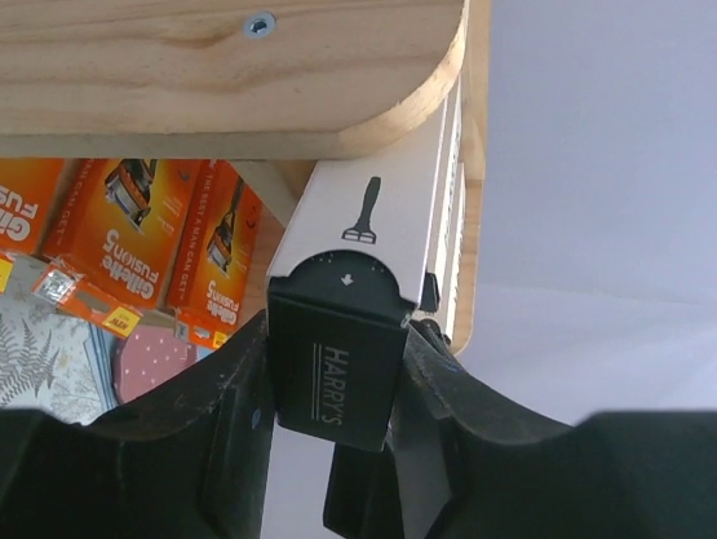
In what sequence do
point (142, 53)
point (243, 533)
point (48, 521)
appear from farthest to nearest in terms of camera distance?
point (142, 53) → point (243, 533) → point (48, 521)

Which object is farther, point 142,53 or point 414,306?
point 142,53

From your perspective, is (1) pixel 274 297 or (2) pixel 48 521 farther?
(1) pixel 274 297

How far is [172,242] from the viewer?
41.4 centimetres

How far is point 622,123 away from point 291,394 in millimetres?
665

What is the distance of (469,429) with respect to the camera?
0.065 meters

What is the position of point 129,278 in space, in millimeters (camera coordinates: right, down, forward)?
(-170, 7, 367)

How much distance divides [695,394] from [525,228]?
386 mm

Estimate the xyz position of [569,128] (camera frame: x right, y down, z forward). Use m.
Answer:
(0.278, -0.186, 0.676)

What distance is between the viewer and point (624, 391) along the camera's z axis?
0.878 meters

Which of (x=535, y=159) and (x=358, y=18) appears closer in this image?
(x=358, y=18)

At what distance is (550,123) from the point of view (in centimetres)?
67.3

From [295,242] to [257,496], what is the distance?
0.059 metres

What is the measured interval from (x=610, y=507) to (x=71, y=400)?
71.6 cm

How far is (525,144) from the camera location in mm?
711

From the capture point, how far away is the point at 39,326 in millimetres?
567

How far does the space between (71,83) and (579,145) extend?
67.8 centimetres

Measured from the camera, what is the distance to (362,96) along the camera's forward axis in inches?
4.98

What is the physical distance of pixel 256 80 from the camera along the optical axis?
0.136m

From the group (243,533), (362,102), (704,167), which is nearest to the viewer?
(243,533)

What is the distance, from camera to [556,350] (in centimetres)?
92.6

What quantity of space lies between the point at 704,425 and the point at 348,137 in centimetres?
10.6

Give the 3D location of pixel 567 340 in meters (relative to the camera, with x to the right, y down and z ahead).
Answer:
(0.377, 0.128, 0.930)
